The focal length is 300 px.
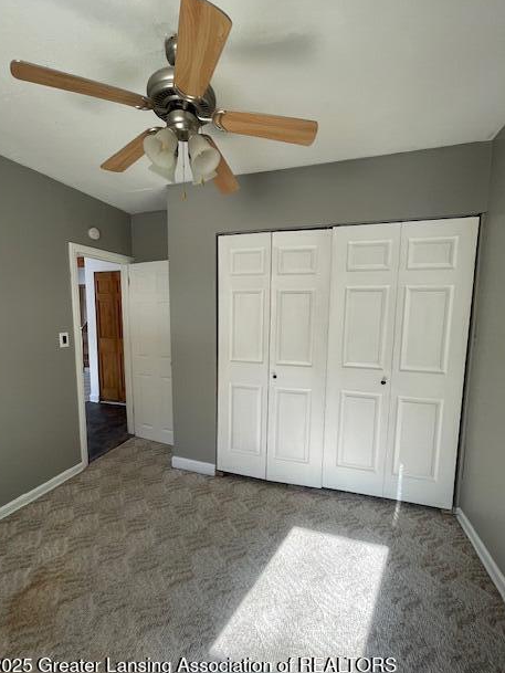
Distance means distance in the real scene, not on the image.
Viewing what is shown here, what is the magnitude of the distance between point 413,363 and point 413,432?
1.65ft

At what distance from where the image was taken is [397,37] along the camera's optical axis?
1.17 metres

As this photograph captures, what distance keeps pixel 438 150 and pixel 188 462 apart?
3.00m

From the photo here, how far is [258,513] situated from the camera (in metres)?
2.13

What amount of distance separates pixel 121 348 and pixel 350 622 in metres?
4.04

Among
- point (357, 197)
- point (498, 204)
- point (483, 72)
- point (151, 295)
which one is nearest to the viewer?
point (483, 72)

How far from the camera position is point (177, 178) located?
2.45m

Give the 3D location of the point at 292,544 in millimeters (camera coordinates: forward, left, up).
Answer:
(1856, -247, -1299)

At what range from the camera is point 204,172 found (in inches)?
50.4

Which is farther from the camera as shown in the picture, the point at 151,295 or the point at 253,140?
the point at 151,295

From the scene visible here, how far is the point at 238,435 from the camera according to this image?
8.33ft

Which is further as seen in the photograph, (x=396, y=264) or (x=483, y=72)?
(x=396, y=264)

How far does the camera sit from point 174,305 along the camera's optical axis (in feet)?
8.51

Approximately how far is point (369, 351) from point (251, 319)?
0.92 meters

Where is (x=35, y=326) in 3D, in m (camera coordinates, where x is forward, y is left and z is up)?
(2.27, 1.64, 0.07)

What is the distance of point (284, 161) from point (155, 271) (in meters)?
1.64

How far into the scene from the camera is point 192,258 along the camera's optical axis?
8.25 feet

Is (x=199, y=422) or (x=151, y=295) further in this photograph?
(x=151, y=295)

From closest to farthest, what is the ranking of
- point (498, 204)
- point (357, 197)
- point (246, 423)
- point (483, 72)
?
point (483, 72) < point (498, 204) < point (357, 197) < point (246, 423)

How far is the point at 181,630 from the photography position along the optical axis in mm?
1326

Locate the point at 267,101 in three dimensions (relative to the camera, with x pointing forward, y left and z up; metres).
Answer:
(1.51, -0.07, 1.16)

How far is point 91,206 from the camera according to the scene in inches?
109

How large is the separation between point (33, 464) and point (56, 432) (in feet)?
0.89
